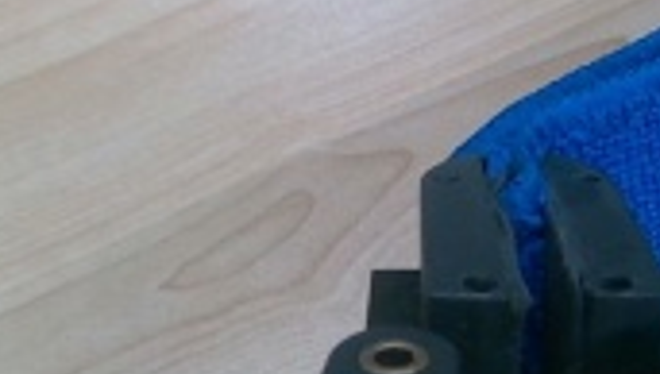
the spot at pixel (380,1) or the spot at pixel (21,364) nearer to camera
spot at pixel (21,364)
